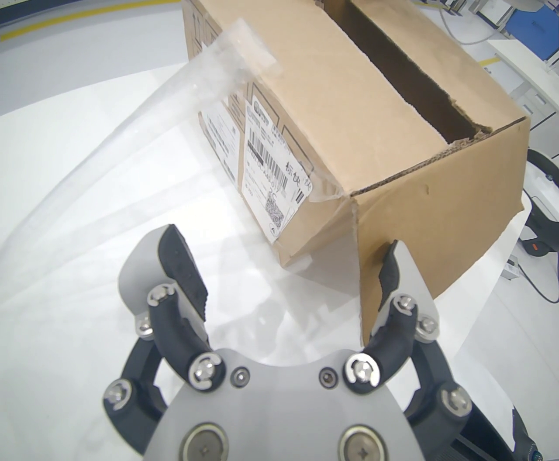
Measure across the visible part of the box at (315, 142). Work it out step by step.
Physical span: about 27.1 cm
Edges: (248, 206), (438, 28)
Apparent span = sqrt((438 - 248)^2 + (206 - 28)^2) = 260 px
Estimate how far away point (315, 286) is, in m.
0.268
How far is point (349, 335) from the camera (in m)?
0.254
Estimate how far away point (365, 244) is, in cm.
11.0
